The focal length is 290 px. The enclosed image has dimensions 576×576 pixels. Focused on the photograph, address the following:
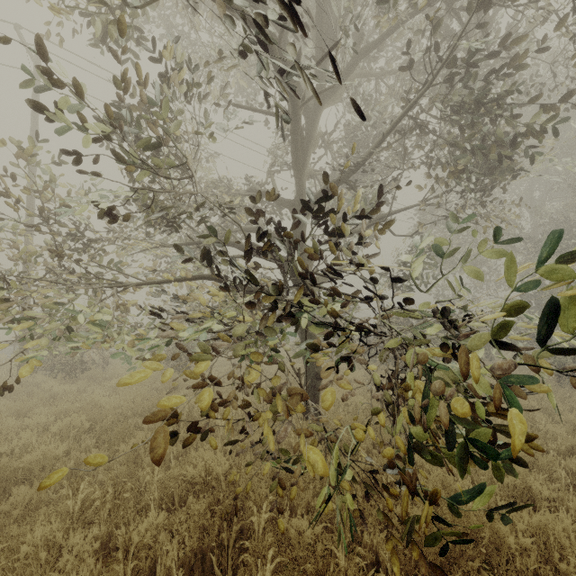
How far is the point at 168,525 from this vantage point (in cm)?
355

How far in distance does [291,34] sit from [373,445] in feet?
39.0

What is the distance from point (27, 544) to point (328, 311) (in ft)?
13.0

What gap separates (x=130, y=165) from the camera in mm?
3047

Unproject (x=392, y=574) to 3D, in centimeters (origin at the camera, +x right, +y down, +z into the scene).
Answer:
(111, 305, 306)

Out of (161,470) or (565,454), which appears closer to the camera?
(161,470)

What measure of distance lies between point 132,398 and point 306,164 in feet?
23.9

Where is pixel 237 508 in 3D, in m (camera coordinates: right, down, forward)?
(-0.47, 2.03, 2.65)

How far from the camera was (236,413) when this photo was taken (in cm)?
691

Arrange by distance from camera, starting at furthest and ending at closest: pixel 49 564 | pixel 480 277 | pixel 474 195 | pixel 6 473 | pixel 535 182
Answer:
pixel 535 182 → pixel 474 195 → pixel 6 473 → pixel 49 564 → pixel 480 277

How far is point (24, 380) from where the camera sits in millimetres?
9523

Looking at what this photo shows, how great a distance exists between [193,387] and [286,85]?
8.54 feet

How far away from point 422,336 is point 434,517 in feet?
3.88

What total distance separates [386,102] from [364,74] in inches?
38.5

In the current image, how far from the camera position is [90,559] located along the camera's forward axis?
3.06m

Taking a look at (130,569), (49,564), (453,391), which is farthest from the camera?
(49,564)

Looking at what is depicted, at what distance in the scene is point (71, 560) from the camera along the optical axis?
300 centimetres

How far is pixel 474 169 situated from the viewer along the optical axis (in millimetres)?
5004

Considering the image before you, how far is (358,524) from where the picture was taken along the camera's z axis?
3.54 m

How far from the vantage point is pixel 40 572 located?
299cm

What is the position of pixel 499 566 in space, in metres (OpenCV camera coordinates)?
(2.32, 3.07, 3.17)

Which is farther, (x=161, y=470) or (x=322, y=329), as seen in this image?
(x=161, y=470)

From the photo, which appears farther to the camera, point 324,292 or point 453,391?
point 324,292
